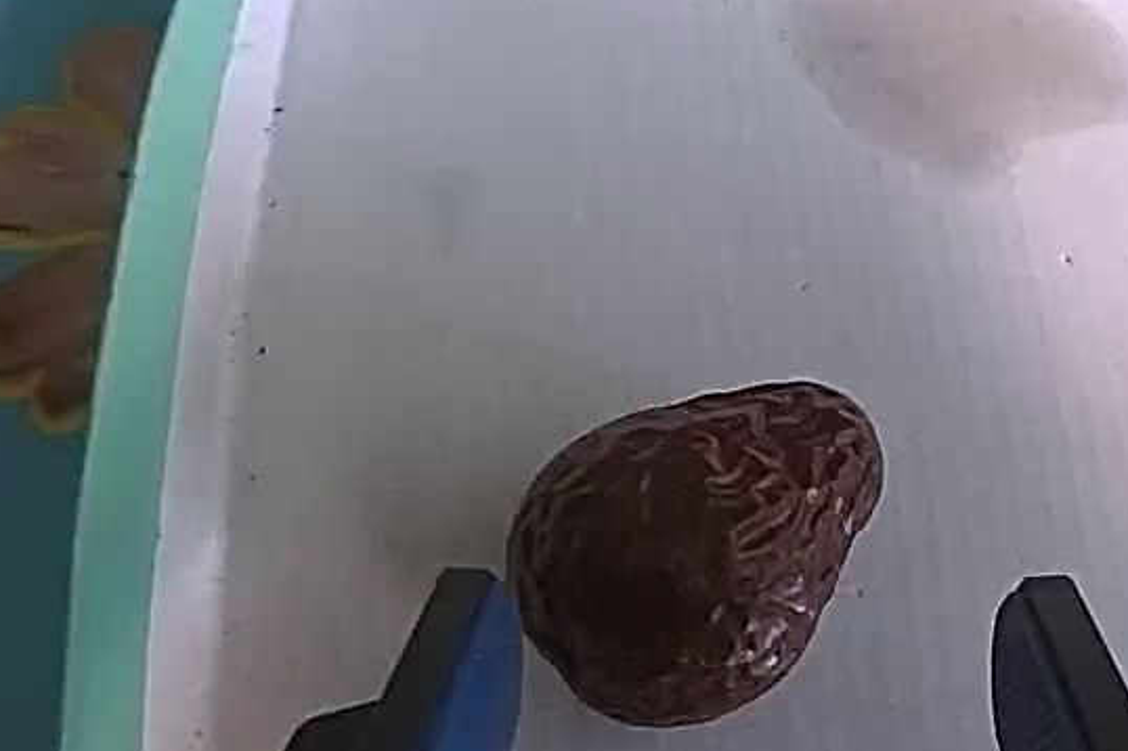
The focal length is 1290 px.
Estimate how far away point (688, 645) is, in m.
0.127
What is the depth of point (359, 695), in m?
0.143
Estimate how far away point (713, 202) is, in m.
0.184
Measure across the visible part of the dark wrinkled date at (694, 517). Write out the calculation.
True size ≈ 3.4 cm
Opposite edges: (667, 406), (741, 705)
Size in pixels = √((741 - 667)² + (705 - 406)²) = 308 px
